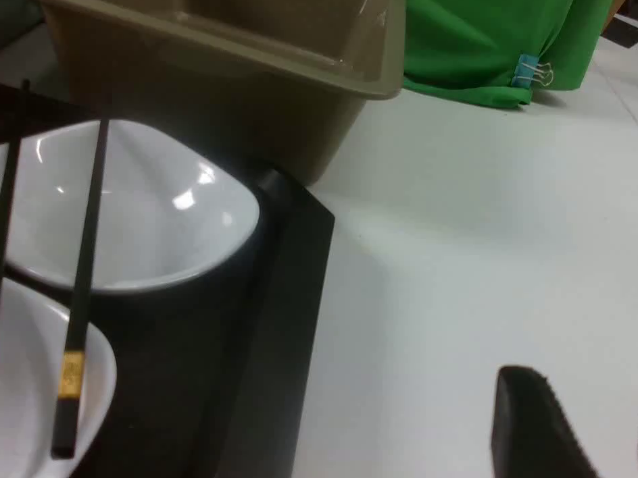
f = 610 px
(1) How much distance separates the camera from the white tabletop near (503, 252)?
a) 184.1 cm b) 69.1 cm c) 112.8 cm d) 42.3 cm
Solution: d
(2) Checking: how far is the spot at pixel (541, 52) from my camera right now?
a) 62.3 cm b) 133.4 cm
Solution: a
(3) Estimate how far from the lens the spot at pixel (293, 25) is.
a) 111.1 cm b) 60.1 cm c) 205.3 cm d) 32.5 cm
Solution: b
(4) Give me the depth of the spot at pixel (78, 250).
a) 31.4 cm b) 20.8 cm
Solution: a
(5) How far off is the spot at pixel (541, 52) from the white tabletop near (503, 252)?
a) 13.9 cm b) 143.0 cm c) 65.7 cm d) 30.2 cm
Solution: d
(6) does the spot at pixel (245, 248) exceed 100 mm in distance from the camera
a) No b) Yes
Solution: b
